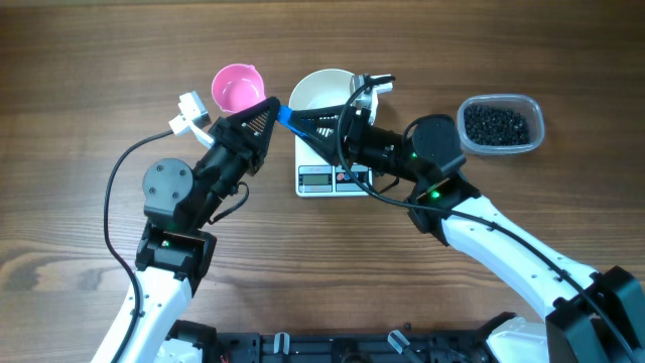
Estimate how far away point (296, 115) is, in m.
0.617
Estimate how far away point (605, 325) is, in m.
0.473
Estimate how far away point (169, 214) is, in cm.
50.5
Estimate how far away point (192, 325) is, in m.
0.712
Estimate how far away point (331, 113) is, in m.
0.610
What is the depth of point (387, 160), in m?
0.610
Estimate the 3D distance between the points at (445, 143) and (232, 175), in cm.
27.3
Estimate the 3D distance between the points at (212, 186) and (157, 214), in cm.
9.8
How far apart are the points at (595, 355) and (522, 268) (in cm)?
9.9
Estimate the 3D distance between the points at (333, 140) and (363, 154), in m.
0.048
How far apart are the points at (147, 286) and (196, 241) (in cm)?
8.1
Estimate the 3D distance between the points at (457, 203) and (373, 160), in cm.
12.1
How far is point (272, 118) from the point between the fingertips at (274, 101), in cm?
3.0
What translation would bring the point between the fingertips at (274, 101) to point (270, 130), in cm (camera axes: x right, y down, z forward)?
-0.3, 4.4, -2.3
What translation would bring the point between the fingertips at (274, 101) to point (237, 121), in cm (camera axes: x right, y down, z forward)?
-4.6, 3.3, -3.3
